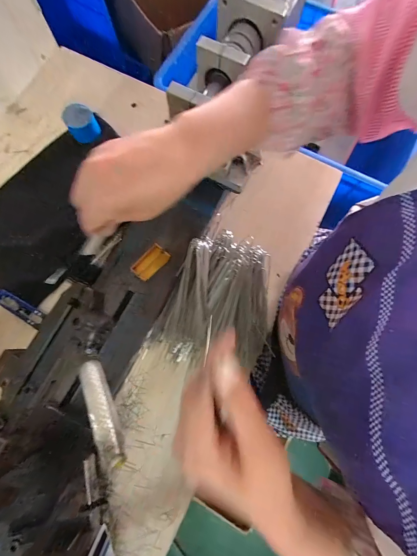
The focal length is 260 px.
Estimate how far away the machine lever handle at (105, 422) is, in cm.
19.9
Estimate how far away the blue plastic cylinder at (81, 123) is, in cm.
43.7
